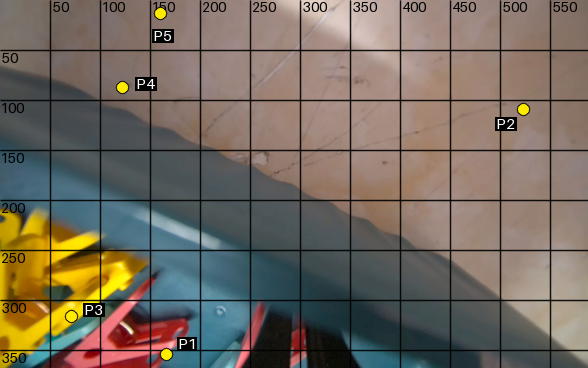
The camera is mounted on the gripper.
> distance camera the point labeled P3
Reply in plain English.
Seen from the camera, the point labeled P3 lies at a depth of 0.09 metres.
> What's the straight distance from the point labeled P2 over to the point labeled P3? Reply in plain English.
The point labeled P2 and the point labeled P3 are 0.20 metres apart.
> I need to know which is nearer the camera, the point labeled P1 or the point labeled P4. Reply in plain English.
Depth-wise, of the point labeled P1 and the point labeled P4, the nearer is the point labeled P4.
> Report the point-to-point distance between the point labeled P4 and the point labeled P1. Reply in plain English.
The estimated distance from the point labeled P1 to the point labeled P4 is 0.12 metres.
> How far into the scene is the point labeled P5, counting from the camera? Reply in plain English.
The point labeled P5 is at a depth of 0.07 metres.
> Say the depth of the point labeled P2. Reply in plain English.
Along the camera's viewing axis, the point labeled P2 is 0.08 metres out.
